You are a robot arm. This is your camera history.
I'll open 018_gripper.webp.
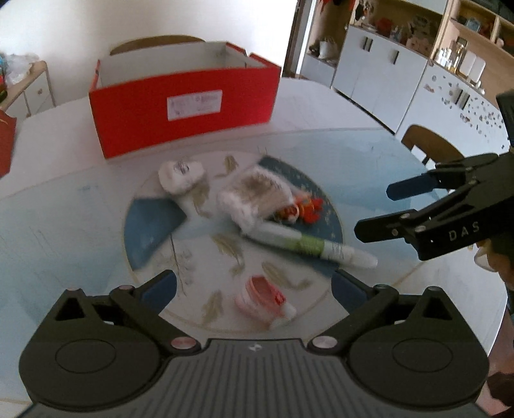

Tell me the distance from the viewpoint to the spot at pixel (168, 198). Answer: approx. 10.3 inches
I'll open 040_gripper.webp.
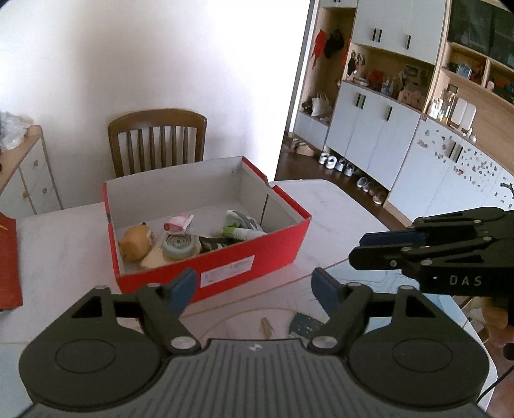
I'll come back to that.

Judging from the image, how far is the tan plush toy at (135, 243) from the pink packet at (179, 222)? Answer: approx. 3.0 inches
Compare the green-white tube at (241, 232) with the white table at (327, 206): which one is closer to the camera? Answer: the green-white tube
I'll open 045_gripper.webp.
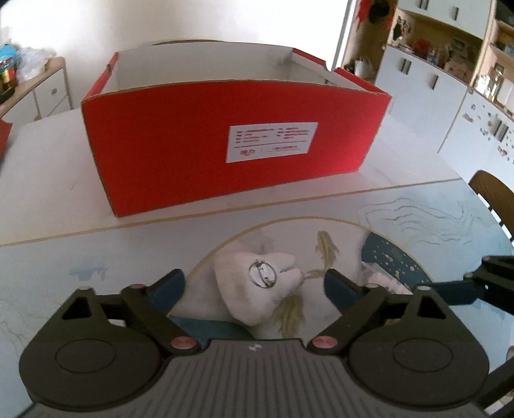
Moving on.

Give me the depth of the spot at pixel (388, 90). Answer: approx. 74.1 inches
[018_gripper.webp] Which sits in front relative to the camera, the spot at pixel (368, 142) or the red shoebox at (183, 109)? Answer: the red shoebox at (183, 109)
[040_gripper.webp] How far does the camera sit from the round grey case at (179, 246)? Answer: approx. 13.8 inches
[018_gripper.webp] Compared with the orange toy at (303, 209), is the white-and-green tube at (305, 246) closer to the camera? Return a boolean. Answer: true
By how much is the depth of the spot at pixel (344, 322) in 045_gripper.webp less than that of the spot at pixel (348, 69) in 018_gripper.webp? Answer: 78.5 inches
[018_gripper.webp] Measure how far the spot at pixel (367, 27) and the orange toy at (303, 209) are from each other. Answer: approx. 106.5 inches
